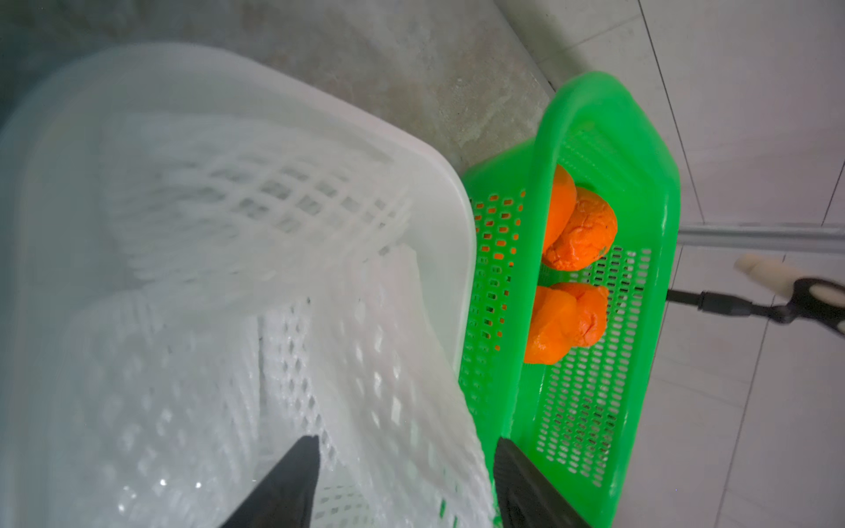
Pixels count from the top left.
how far ahead along the gripper direction is the orange @ (582, 244)
Measure in mm. Just the number. 165
how far ahead of the gripper tips is the green basket @ (564, 409) along its axis
Measure in mm. Just the number. 176
What planar nudge makes the fingers point straight at the orange @ (582, 244)? Measure in mm. 141 to the right, then 1 up
Sideways distance, fingertips to the green basket @ (564, 409)? Measure in mm. 178 to the right
